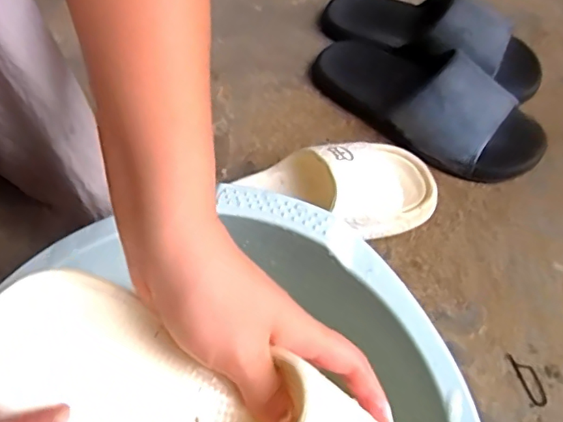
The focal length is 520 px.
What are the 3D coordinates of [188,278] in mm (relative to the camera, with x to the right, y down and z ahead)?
(-42, 30, 232)

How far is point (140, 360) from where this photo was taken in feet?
0.853

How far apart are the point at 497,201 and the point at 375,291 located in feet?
0.874

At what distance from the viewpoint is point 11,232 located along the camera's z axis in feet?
1.814

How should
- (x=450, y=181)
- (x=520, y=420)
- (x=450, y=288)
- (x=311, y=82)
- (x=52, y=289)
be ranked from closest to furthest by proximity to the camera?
(x=52, y=289), (x=520, y=420), (x=450, y=288), (x=450, y=181), (x=311, y=82)

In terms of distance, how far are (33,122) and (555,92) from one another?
570 millimetres

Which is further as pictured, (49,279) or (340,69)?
(340,69)

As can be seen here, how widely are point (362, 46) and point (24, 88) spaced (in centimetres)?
43.7

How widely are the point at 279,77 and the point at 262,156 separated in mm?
117

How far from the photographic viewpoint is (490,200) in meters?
0.567

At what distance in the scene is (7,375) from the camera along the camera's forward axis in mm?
231

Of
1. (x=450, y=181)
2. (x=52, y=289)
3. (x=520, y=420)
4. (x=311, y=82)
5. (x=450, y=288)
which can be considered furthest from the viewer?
(x=311, y=82)

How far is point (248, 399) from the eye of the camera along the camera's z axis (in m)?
0.255

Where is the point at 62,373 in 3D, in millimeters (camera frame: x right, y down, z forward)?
(-105, 78, 243)

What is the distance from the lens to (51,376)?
0.241 metres

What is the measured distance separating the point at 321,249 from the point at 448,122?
25.8 centimetres

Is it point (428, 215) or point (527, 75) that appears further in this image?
point (527, 75)

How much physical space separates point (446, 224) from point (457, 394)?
0.251m

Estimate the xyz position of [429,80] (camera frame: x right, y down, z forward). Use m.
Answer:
(0.152, -0.135, 0.552)

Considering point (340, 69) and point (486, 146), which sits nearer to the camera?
point (486, 146)

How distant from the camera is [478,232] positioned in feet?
1.803

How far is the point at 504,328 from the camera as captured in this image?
50.3 centimetres

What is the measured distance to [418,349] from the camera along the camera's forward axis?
343 millimetres
